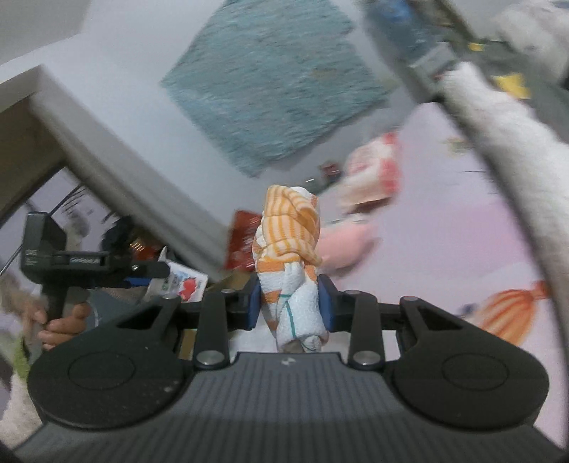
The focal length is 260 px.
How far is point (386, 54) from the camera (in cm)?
104.7
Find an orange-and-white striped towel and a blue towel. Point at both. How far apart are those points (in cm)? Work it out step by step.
Orange-and-white striped towel: at (287, 261), depth ≈ 12.5 cm
Blue towel: at (271, 74), depth ≈ 140.2 cm
Offset in the image plane ≈ 95.1 cm
Depth offset = 140.2 - 12.5 = 127.7 cm
Straight-line distance = sqrt(offset in the image plane^2 + depth offset^2) = sqrt(95.1^2 + 127.7^2) = 159.2 cm
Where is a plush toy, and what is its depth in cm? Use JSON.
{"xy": [342, 243], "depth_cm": 44.8}
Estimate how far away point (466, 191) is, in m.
0.318
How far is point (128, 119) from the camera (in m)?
1.517
